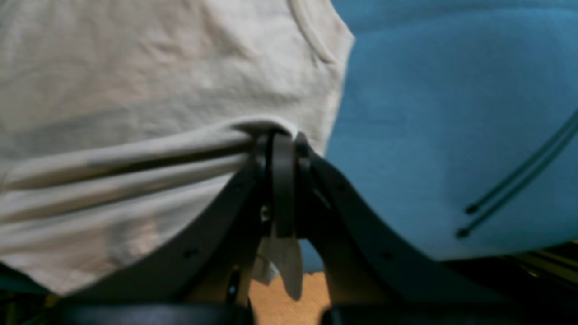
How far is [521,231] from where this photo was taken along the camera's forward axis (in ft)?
0.537

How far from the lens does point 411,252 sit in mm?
58

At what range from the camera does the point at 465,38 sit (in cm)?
17.1

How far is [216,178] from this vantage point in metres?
0.152

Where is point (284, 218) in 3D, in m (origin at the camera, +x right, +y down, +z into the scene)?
(-0.002, 0.021, 0.094)

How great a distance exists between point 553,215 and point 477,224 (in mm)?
50

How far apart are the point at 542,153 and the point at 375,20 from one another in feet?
0.474

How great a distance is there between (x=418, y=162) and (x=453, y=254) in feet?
0.218

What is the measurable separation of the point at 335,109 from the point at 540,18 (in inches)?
6.11

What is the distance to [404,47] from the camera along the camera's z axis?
0.174 metres

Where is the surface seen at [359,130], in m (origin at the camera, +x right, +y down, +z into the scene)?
(0.049, -0.023, 0.173)

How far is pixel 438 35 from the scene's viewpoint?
0.565 ft

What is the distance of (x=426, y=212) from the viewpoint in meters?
0.169

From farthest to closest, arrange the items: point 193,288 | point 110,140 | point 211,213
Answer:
point 110,140, point 211,213, point 193,288

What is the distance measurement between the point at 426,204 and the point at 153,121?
18.7 cm

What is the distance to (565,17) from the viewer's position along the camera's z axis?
166 mm

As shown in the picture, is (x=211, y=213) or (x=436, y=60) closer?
(x=211, y=213)

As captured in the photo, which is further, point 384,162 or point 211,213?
point 384,162

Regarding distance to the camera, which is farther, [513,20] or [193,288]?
[513,20]

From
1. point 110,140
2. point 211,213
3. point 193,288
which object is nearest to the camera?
point 193,288

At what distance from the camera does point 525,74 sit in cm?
16.7

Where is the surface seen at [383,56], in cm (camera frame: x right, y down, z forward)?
(6.6, -7.5, 17.4)
